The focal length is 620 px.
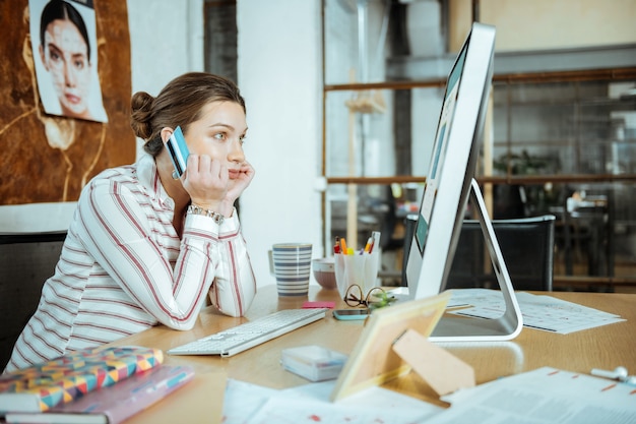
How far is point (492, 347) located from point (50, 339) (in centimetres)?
87

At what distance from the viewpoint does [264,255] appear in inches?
118

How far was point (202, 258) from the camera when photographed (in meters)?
1.27

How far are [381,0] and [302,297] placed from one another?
1.93m

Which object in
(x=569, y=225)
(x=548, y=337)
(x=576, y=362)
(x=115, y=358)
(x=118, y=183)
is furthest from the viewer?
(x=569, y=225)

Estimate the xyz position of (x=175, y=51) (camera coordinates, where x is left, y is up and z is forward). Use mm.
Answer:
(707, 795, 3059)

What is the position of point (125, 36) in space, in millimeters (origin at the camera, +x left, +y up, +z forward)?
(835, 762, 2680)

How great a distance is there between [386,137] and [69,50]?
1.42m

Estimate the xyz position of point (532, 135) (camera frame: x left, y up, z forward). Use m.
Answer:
(-0.95, 0.34, 2.73)

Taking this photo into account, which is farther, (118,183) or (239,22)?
(239,22)

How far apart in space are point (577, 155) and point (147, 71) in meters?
1.96

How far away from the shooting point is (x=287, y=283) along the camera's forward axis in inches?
59.0

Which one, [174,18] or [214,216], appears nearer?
[214,216]

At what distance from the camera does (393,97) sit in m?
2.92

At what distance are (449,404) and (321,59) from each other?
8.21 ft

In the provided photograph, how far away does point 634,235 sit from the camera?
2.67 metres

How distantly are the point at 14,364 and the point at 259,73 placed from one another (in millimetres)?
2027

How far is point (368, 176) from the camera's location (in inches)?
117

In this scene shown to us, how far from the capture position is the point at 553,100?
8.92 feet

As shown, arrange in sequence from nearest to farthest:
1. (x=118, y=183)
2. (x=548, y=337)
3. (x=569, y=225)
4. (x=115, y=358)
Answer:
1. (x=115, y=358)
2. (x=548, y=337)
3. (x=118, y=183)
4. (x=569, y=225)

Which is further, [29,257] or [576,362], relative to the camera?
[29,257]

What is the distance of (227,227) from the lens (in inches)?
56.2

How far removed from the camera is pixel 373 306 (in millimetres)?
1190
